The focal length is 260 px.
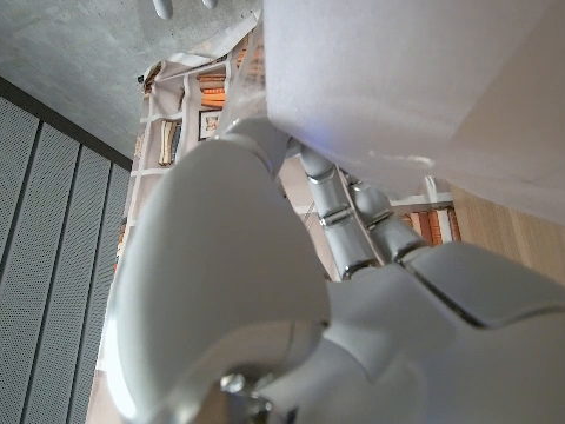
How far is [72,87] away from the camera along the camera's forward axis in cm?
114.3

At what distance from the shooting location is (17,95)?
1105 millimetres

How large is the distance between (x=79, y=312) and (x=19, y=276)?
1.004 ft

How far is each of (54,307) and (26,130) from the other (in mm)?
743

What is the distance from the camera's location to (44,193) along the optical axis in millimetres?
1160

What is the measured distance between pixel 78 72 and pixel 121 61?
211 mm

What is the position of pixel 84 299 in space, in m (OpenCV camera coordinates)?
(-0.993, 0.404, 1.257)

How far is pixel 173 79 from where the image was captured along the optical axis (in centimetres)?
94.1

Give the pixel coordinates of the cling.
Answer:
(465, 83)

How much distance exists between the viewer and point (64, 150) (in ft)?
4.172

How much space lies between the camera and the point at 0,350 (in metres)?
0.936

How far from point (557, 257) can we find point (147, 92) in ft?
3.698

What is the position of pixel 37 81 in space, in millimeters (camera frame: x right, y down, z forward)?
(-1065, -518, 1101)

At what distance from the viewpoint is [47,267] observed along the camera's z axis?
112.8 centimetres

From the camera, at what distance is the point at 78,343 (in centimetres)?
120.0

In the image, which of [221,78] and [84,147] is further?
[84,147]

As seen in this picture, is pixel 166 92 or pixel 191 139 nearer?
pixel 191 139

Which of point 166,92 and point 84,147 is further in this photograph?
point 84,147
